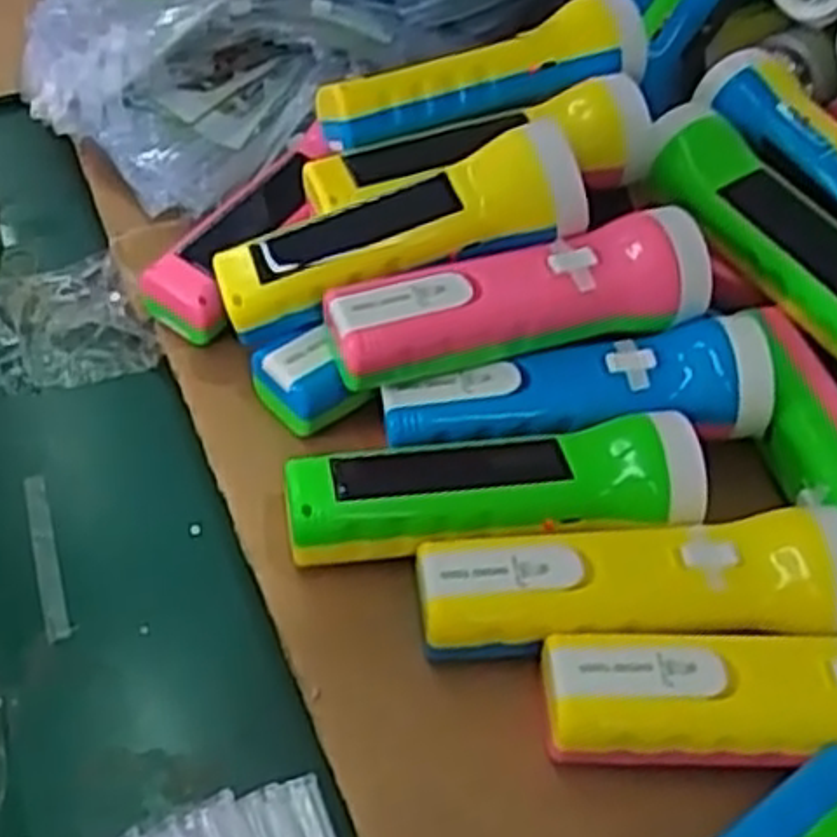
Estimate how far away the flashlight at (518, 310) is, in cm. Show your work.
Edges: (334, 352), (710, 254)
Physical size: about 16.6 cm
Size in the image = sqrt((710 - 334)^2 + (352 - 254)^2) = 389 px
Focal length: about 1110 px
Depth = focal length * physical size / size in the image = 1110 * 16.6 / 389 = 47.4 cm
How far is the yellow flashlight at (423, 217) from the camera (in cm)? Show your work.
Edges: (220, 291), (581, 164)
Physical size: about 16.7 cm
Size in the image = sqrt((581 - 220)^2 + (291 - 164)^2) = 383 px
Depth = focal length * physical size / size in the image = 1110 * 16.7 / 383 = 48.4 cm
